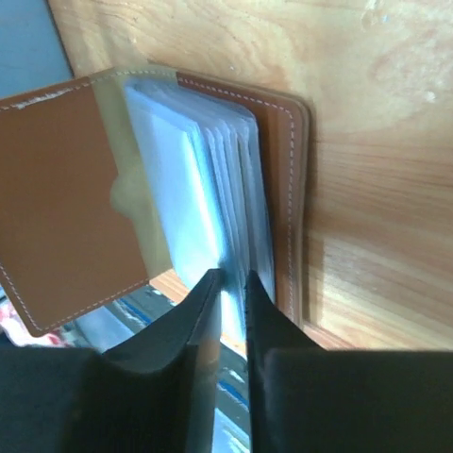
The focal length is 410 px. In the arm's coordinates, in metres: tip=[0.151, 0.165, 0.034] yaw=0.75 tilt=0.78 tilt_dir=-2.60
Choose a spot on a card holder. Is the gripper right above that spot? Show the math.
Card holder: pixel (31, 155)
Where the gripper would land: (274, 246)
Offset right in the image ≈ -0.068 m
Offset up in the image ≈ 0.037 m
Image right, in the arm's axes = (cos(yaw), sin(yaw)) = (cos(0.75), sin(0.75)) = (0.732, 0.682)
Image up, in the arm's axes = (-sin(yaw), cos(yaw)) = (-0.682, 0.732)
Move = offset right · image right + offset up · image up = -0.068 · (0.732, 0.682) + 0.037 · (-0.682, 0.732) = (-0.075, -0.019) m
Target = tip + move = (0.151, 0.165) + (-0.075, -0.019) = (0.076, 0.146) m
Length of the move = √((-0.075)² + (-0.019)²) = 0.077 m
Lined up (within 0.02 m)? 0.077 ≥ 0.02, so no
